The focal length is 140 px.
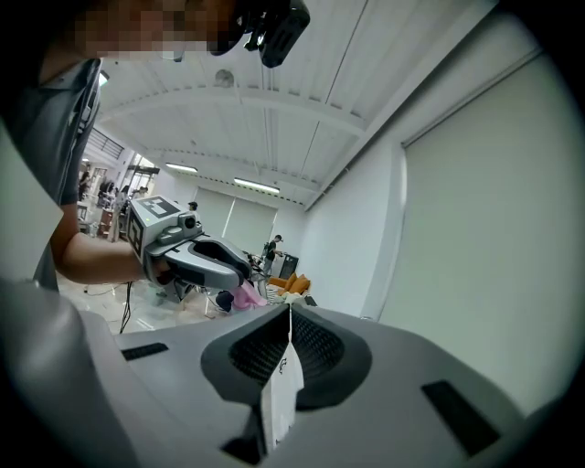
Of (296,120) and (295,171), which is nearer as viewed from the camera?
(296,120)

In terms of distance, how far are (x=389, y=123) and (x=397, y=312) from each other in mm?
1760

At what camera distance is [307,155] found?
2211 mm

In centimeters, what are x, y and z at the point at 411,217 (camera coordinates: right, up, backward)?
(92.2, 11.4, -87.5)

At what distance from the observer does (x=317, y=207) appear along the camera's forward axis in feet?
11.710

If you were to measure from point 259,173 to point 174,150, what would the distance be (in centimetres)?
259.5

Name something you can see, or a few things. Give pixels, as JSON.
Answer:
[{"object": "thin white sheet", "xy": [280, 393]}]

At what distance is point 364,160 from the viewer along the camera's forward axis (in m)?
1.542

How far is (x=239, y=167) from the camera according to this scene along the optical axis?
2922 mm

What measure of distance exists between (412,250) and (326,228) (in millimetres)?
1563

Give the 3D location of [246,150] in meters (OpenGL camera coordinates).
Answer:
(-0.935, 1.629, -2.447)

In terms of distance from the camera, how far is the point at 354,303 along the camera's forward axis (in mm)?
1009

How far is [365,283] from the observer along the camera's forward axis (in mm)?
970

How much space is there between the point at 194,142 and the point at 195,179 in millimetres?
2145

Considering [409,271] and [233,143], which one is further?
[233,143]

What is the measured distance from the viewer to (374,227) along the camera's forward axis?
1.075 m

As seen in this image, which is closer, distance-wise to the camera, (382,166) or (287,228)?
(382,166)

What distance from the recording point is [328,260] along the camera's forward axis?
1.847m
